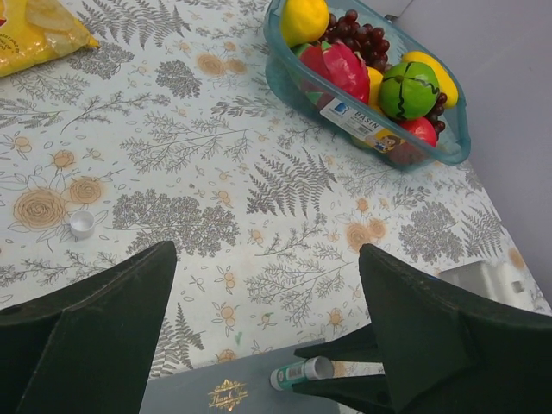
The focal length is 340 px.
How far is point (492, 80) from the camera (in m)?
0.658
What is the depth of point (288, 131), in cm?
48.3
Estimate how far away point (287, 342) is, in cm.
35.5
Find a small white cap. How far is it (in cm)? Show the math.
Location: (83, 222)
Opposite edges: (82, 210), (82, 238)
Apparent size = 238 - 210 = 28 px
Actual size ≈ 2.5 cm
Distance from the camera = focal length * actual size / apparent size = 340 * 2.5 / 28 = 30.4 cm
